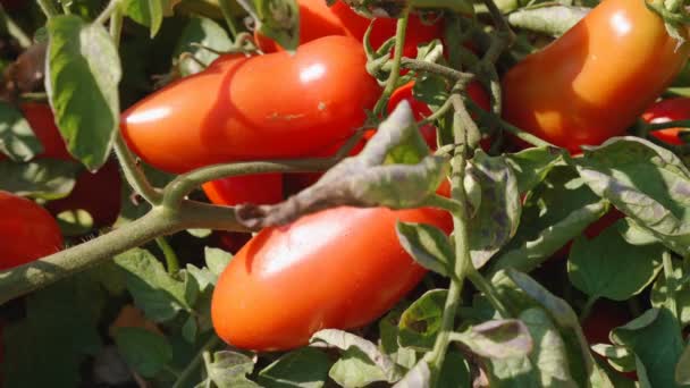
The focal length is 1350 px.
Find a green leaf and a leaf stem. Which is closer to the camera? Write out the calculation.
Green leaf: at (83, 87), depth ~ 39.2 cm
Leaf stem: at (395, 62), depth ~ 43.9 cm
Depths: 39.2 < 43.9
Answer: green leaf
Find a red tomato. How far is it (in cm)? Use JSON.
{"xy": [255, 107], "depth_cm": 45.2}
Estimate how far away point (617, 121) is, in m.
0.480
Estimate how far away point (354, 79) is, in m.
0.455
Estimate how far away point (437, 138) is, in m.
0.475
